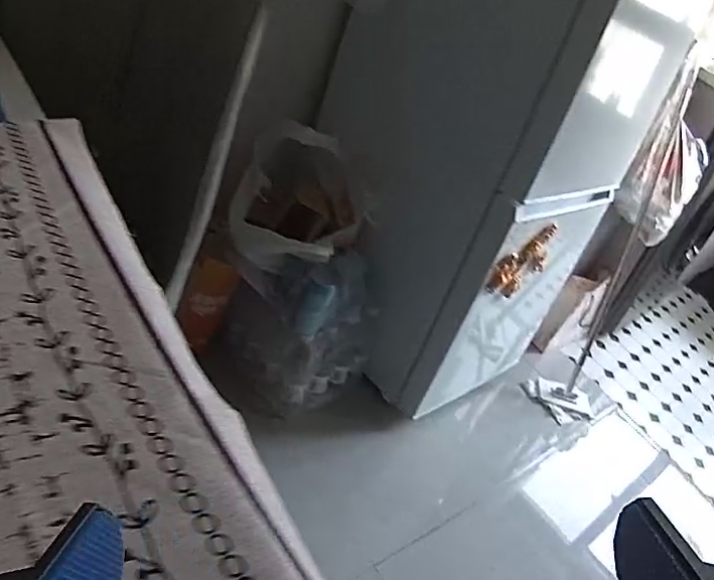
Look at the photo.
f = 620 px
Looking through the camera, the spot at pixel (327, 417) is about 51 inches away.
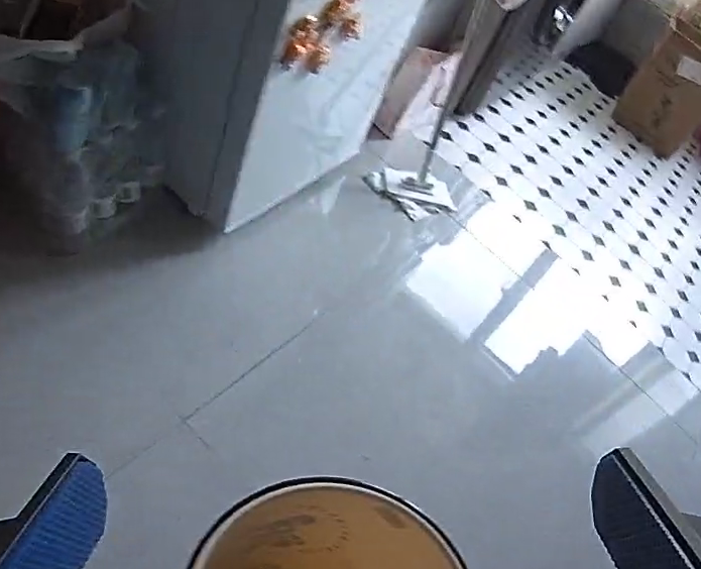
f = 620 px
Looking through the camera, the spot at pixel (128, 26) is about 38 inches away.
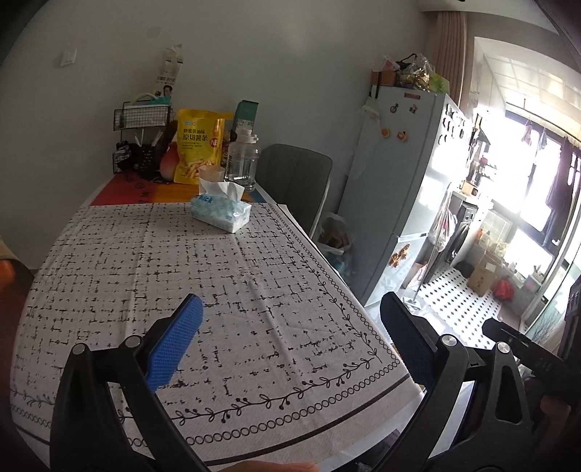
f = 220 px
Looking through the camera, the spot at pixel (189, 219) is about 22 inches away.
